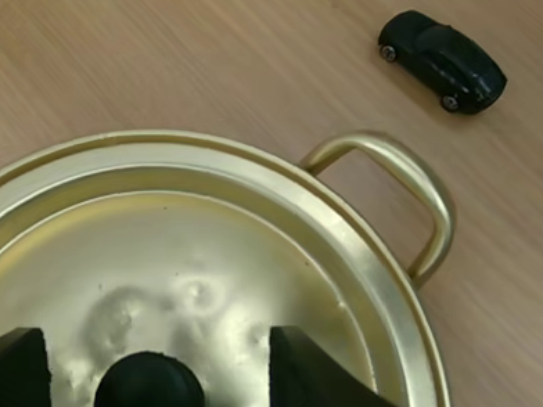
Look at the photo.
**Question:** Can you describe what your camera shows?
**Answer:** A gold-coloured metal pot with a lid and a looped side handle sits on a wood-grain surface near a small black toy car, with dark gripper fingers at the bottom edge.

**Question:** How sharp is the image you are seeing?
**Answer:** Slightly soft and grainy.

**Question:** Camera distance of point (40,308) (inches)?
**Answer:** around 6.1 inches

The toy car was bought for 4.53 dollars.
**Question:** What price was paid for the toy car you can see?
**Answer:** The toy car cost 4.53 dollars.

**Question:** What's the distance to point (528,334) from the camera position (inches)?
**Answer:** around 10.0 inches

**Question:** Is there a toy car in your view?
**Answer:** Yes, there is a toy car in view.

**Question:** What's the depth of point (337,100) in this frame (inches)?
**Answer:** around 11.2 inches

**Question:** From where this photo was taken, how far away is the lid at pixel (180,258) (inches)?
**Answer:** around 6.7 inches

